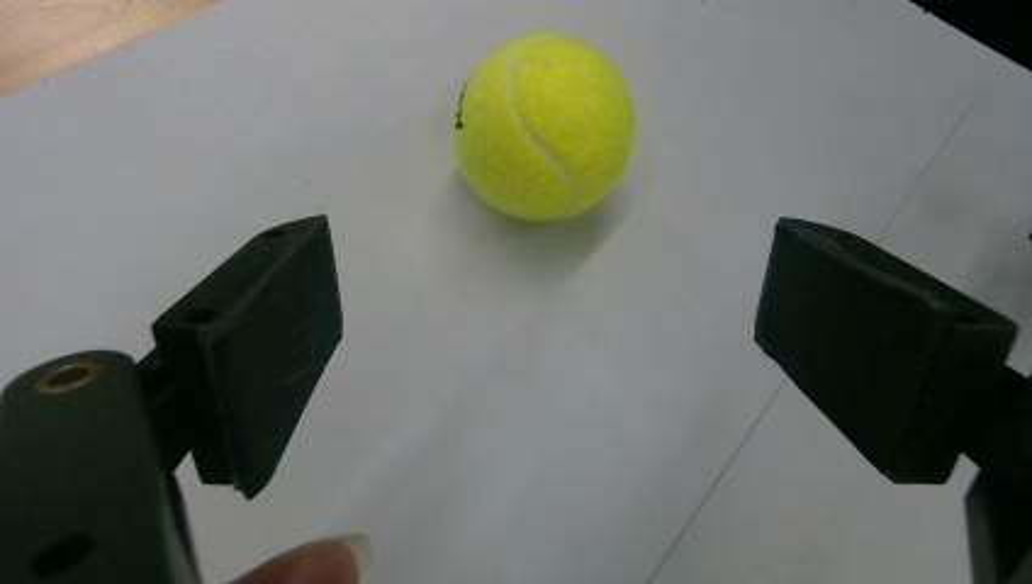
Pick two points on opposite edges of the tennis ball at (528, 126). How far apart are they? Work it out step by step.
Real span ≈ 6.3 cm
Opposite edges: (453, 126), (634, 126)
Span in pixels = 634 − 453 = 181 px
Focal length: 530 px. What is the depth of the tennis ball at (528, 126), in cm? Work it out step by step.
Distance from the camera = focal length × real span ÷ span in pixels = 530 × 6.3 ÷ 181 = 18.4 cm
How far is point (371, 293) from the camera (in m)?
0.195
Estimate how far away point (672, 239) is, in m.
0.224
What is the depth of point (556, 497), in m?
0.173
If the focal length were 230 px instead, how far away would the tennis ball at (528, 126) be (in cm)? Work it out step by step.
Distance from the camera = focal length × real span ÷ span in pixels = 230 × 6.3 ÷ 181 = 8.0 cm
